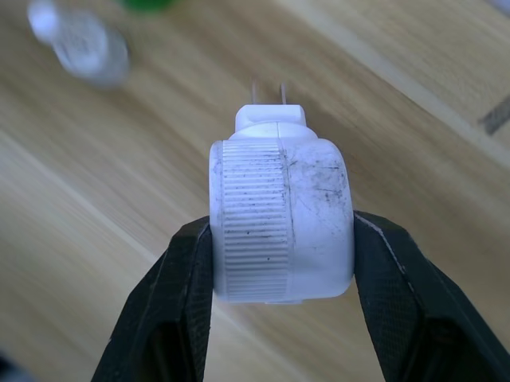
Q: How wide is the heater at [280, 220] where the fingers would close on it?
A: roughly 4.0 centimeters
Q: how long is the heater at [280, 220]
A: roughly 6.7 centimeters
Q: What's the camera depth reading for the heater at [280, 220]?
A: roughly 8.6 centimeters
